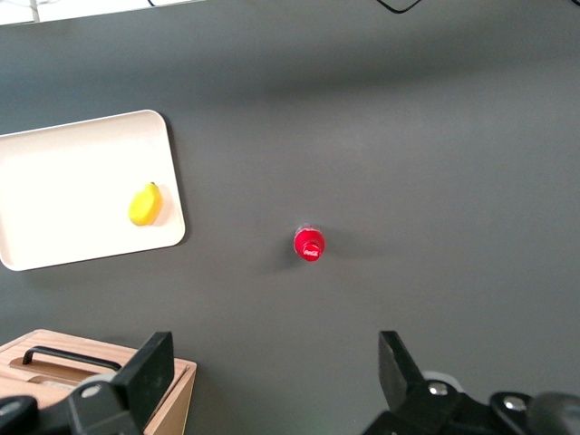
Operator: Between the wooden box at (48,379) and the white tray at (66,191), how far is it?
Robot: around 0.341m
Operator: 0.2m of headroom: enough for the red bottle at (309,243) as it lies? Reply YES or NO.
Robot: YES
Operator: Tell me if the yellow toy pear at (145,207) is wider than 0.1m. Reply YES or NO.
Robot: NO
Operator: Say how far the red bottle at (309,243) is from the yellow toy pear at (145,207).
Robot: around 0.329m
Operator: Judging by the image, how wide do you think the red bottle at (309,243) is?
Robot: around 0.055m
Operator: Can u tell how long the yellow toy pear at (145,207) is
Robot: around 0.078m
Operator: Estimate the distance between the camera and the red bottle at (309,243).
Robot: around 0.541m
